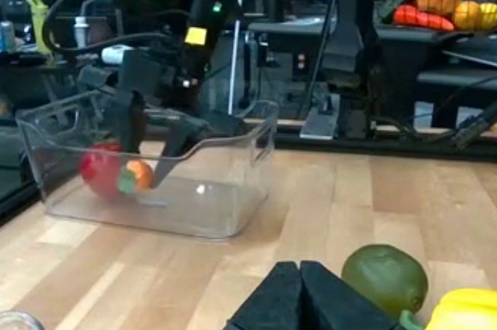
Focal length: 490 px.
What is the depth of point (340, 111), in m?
0.742
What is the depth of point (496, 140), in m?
0.745
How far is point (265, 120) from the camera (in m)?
0.495
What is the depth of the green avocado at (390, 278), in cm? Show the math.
True size ≈ 6.2 cm
Endpoints: (355, 253), (422, 302)
Apparent size = √((422 − 355)² + (302 − 253)²) = 83 px
Depth = focal length × true size ÷ apparent size = 490 × 6.2 ÷ 83 = 36.6 cm
